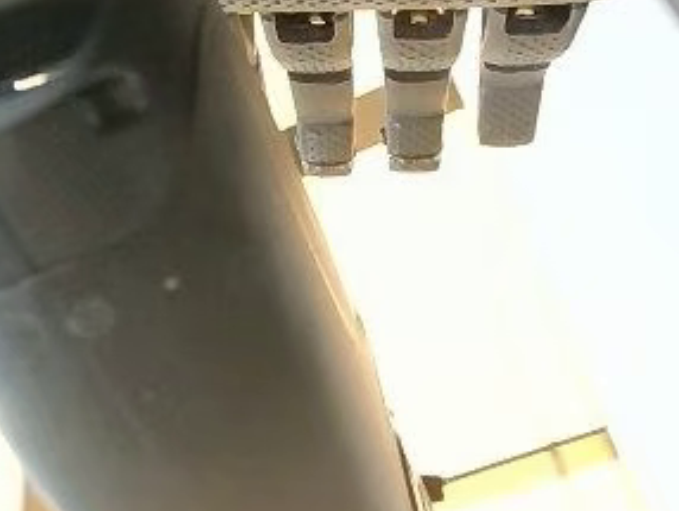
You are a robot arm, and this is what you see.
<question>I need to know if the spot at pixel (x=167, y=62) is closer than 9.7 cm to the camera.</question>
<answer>yep</answer>
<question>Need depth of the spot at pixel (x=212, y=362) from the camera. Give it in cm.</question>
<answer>Approximately 5.5 cm.</answer>
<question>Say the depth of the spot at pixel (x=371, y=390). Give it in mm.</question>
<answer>Around 68 mm.</answer>
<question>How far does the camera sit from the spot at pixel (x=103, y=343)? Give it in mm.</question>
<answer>That's 53 mm.</answer>
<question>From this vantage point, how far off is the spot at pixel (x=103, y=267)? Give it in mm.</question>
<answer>Close to 50 mm.</answer>
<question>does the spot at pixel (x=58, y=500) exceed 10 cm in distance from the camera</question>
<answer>nope</answer>
